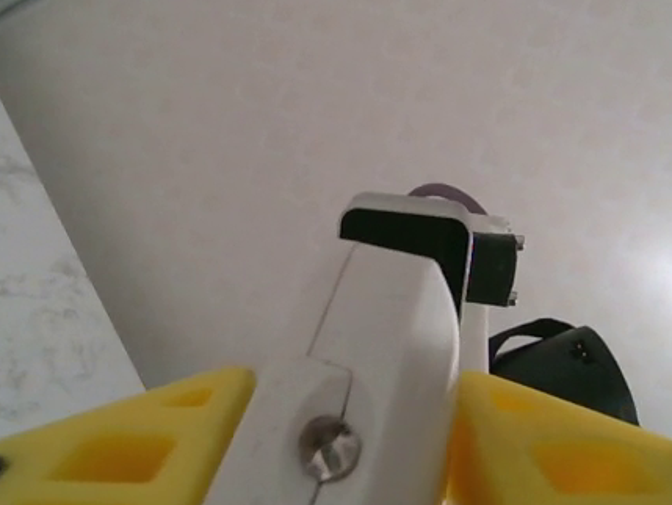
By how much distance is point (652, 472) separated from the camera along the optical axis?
64 millimetres

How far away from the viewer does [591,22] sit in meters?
0.691

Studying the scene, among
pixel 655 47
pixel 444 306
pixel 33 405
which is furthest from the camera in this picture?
pixel 655 47

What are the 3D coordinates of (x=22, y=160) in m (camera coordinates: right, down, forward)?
(-0.361, -0.105, 0.701)

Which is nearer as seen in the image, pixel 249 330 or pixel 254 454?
pixel 254 454

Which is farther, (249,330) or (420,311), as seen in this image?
(249,330)

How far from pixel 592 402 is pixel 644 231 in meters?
0.540

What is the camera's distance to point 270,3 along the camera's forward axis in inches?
28.73

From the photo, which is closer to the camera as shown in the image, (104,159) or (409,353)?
(409,353)

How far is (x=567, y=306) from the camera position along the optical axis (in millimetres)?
740

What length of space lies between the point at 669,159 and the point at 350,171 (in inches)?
14.83

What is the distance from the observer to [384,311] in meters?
0.072

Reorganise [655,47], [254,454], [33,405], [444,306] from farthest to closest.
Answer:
1. [655,47]
2. [33,405]
3. [444,306]
4. [254,454]

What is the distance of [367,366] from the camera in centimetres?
6.6

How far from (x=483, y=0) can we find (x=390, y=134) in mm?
190

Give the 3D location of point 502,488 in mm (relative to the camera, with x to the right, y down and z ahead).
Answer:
(16, 23, 62)

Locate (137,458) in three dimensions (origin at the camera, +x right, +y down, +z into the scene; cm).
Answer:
(-2.3, 2.4, 7.4)

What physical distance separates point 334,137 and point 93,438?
689 millimetres

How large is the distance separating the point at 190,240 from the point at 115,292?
12.1cm

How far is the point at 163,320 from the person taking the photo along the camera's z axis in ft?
2.593

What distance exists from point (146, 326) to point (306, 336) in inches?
30.16

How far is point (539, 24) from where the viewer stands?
0.698 metres

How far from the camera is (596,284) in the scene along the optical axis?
0.734 metres
